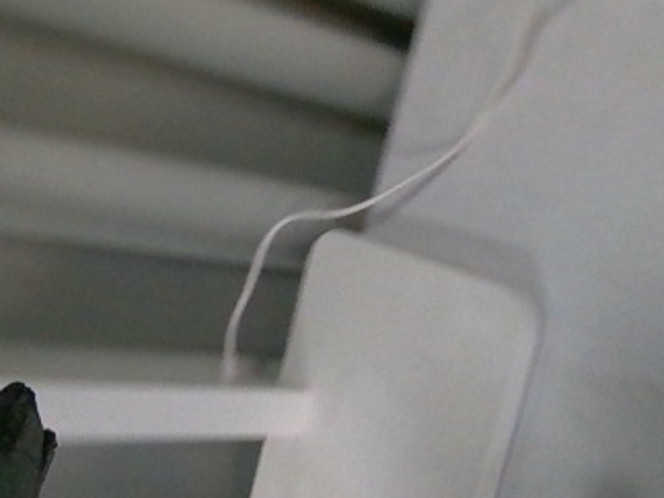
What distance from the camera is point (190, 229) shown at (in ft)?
1.588

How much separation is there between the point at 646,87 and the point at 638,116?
12 millimetres

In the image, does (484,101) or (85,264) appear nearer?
(484,101)

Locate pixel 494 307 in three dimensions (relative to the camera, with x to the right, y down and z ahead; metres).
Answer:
(0.073, 0.027, 0.375)

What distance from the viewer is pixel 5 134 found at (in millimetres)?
399

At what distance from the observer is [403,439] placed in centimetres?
39.6

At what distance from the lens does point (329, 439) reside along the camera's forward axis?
0.436 metres

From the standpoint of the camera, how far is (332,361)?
43.9cm

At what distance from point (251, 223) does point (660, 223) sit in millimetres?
245

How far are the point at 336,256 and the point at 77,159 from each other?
146 mm

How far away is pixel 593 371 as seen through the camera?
34.5cm

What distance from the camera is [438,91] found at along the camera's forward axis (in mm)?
426

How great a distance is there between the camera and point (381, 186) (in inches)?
17.71

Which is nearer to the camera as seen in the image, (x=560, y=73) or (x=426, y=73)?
(x=560, y=73)

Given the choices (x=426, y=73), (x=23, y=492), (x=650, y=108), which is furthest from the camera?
(x=426, y=73)

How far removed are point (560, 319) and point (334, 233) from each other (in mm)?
138

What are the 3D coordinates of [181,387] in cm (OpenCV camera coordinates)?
(-8.0, 7.4, 43.2)

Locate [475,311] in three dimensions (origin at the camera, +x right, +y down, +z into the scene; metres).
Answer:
(0.065, 0.029, 0.378)

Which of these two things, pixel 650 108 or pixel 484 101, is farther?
pixel 484 101

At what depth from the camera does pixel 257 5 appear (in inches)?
18.84

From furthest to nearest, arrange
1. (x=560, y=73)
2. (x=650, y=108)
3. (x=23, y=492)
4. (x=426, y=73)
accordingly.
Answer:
1. (x=426, y=73)
2. (x=560, y=73)
3. (x=650, y=108)
4. (x=23, y=492)

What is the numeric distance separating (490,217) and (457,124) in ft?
0.174

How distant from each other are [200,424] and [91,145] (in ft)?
0.528
